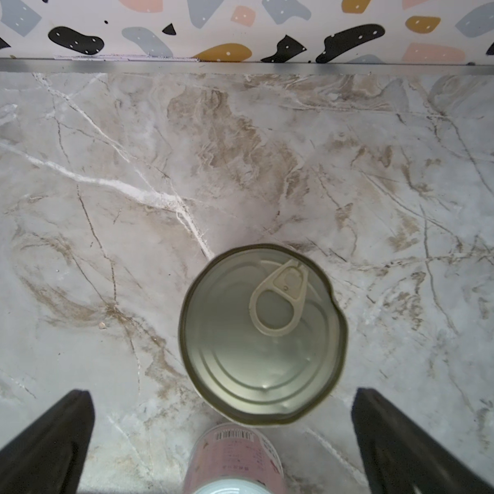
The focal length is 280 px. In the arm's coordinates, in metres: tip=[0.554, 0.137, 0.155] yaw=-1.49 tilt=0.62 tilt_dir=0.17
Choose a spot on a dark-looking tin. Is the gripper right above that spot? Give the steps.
Dark-looking tin: at (261, 328)
Going straight down, the gripper lands at: (230, 379)
Offset right in the image ≈ 0.014 m
Offset up in the image ≈ 0.021 m
Image right, in the arm's axes = (cos(yaw), sin(yaw)) = (cos(-1.49), sin(-1.49)) = (0.081, -0.997)
Image up, in the arm's axes = (-sin(yaw), cos(yaw)) = (0.997, 0.081)
Move = offset right × image right + offset up × image up = 0.014 × (0.081, -0.997) + 0.021 × (0.997, 0.081) = (0.022, -0.012) m
Goal = tip + move = (0.554, 0.137) + (0.022, -0.012) = (0.576, 0.125) m
Length of the move = √(0.022² + (-0.012)²) = 0.025 m
Lined up (within 0.02 m)? 0.025 ≥ 0.02, so no
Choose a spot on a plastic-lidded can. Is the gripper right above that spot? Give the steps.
Plastic-lidded can: at (234, 464)
Going straight down, the gripper lands at: (230, 379)
Offset right in the image ≈ 0.000 m
Offset up in the image ≈ -0.060 m
Image right, in the arm's axes = (cos(yaw), sin(yaw)) = (cos(-1.49), sin(-1.49)) = (0.081, -0.997)
Image up, in the arm's axes = (-sin(yaw), cos(yaw)) = (0.997, 0.081)
Move = offset right × image right + offset up × image up = 0.000 × (0.081, -0.997) + (-0.060) × (0.997, 0.081) = (-0.060, -0.005) m
Goal = tip + move = (0.554, 0.137) + (-0.060, -0.005) = (0.494, 0.132) m
Length of the move = √((-0.060)² + (-0.005)²) = 0.060 m
Lined up (within 0.02 m)? 0.060 ≥ 0.02, so no
